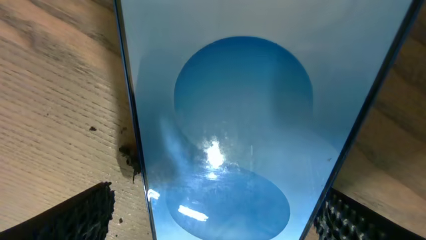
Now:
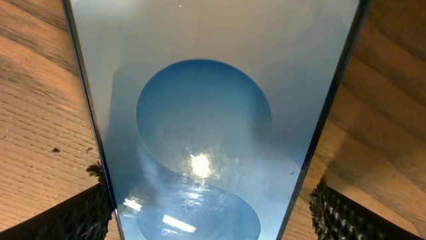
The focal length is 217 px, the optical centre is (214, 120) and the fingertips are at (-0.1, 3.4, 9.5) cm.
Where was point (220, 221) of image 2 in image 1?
[248, 205]
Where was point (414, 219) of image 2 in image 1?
out of view
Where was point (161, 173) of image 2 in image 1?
[191, 154]
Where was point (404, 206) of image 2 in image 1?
out of view
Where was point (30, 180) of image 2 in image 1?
[68, 157]
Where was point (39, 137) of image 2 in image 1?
[78, 115]
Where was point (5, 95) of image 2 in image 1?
[50, 74]
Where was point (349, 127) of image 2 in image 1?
[394, 114]
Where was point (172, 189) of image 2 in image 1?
[203, 170]
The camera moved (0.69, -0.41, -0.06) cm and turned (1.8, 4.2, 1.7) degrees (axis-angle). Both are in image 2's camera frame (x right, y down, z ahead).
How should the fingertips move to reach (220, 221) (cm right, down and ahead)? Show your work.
Match in image 1: (248, 205)
Lens distortion: small
Without the rotation = (248, 205) rotated by (-1.8, -4.2, -1.7) degrees = (235, 211)
Disparity in x = 235 - 220 = 15 px
Pixels from centre = 235 - 214 = 21 px
Depth = (focal length × move right - pixels from centre × move ahead) / disparity = (217 × 0.69 - 21 × (-0.06)) / 15 = (149.73 - (-1.26)) / 15 = 150.99 / 15 = 10.1 cm
Right of the camera = (x - centre x) × depth / focal length = (220 - 214) × 10.1 / 217 = 0.3 cm
Down from the camera = (y - centre y) × depth / focal length = (221 - 120) × 10.1 / 217 = 4.7 cm
Offset = (right, down, depth) - fingertips = (0.3, 4.7, 10.1) - (-0.1, 3.4, 9.5) = (0.4, 1.3, 0.6) cm
If I closed now, would that point be between the fingertips? maybe
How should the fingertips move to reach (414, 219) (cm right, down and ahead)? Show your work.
Match in image 1: out of view, so can't triangulate
Depth by eye ≈ 10.1 cm
Right of the camera = (x - centre x) × depth / focal length = (414 - 214) × 10.1 / 217 = 9.3 cm
Down from the camera = (y - centre y) × depth / focal length = (219 - 120) × 10.1 / 217 = 4.6 cm
Offset = (right, down, depth) - fingertips = (9.3, 4.6, 10.1) - (-0.1, 3.4, 9.5) = (9.4, 1.2, 0.6) cm
If I closed now, would that point be between the fingertips? no
